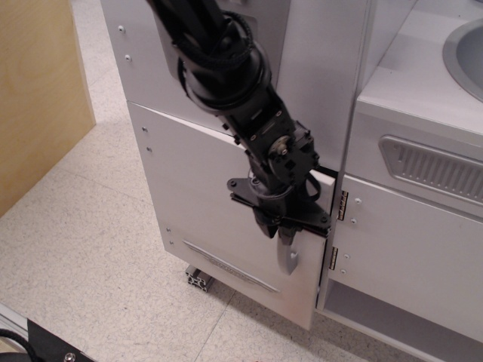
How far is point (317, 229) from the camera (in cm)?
41.4
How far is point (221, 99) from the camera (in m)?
0.243
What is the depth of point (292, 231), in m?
0.421
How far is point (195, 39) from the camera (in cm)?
20.8
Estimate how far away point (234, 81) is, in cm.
24.0
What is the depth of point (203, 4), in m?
0.202
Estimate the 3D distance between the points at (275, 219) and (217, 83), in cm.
24.9
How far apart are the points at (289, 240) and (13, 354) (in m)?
0.260
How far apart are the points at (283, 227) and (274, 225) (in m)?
0.042
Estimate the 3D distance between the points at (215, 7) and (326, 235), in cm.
25.8
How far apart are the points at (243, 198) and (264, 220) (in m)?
0.030
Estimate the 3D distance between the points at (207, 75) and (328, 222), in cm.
20.9
